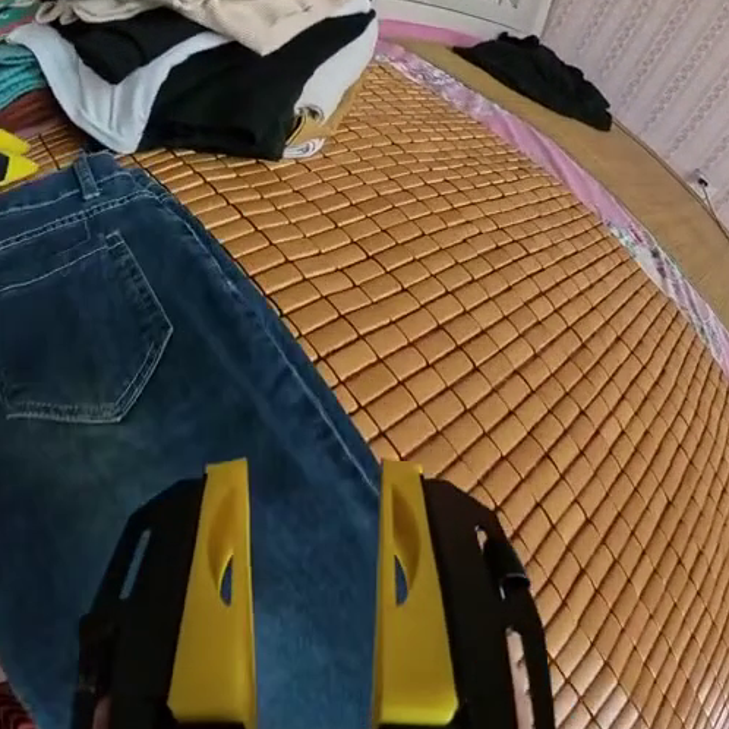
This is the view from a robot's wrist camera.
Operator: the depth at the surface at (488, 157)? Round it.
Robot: 67 cm
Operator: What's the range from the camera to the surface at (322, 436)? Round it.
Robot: 26 cm
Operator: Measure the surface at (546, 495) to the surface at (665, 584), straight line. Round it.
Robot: 19 cm
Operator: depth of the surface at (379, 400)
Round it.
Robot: 33 cm
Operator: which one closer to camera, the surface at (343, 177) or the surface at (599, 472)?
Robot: the surface at (599, 472)
